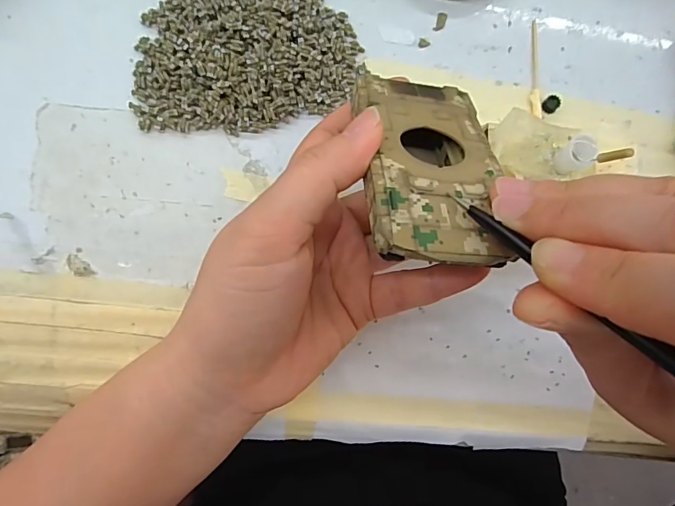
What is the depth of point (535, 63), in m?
0.248
